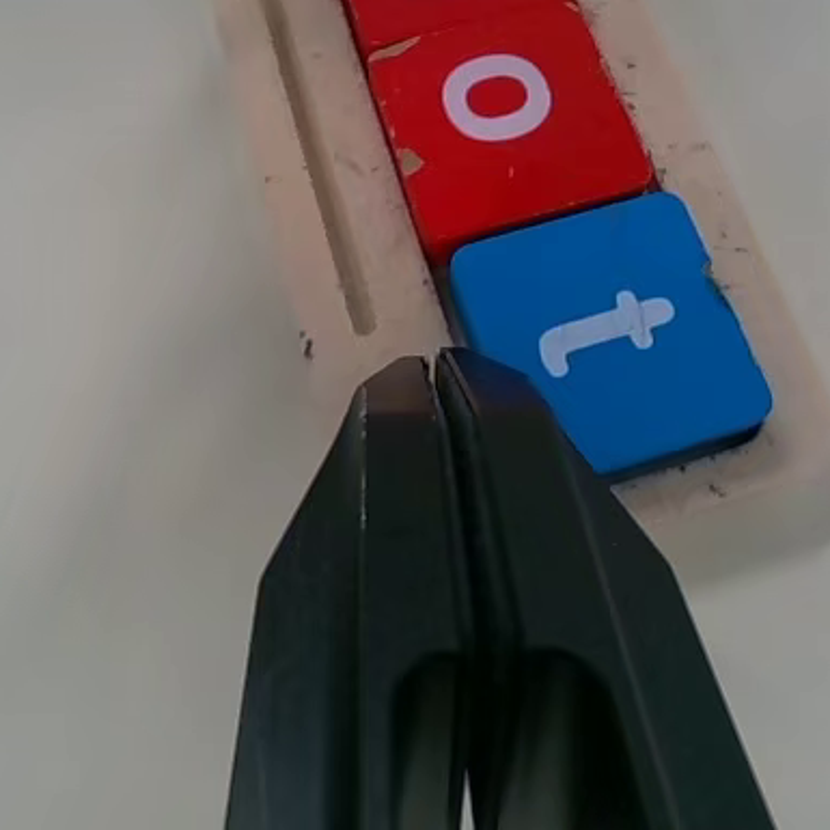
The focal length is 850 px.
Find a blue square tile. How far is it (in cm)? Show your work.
Position in the image: (602, 302)
Edges: (567, 218), (654, 464)
Size in the image = √((654 − 567)² + (464 − 218)²) = 261 px
Actual size ≈ 3.2 cm
Distance from the camera = focal length × actual size ÷ size in the image = 850 × 3.2 ÷ 261 = 10.4 cm
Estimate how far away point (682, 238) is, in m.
0.105
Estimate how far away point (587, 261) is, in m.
0.104
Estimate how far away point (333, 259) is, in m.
0.113
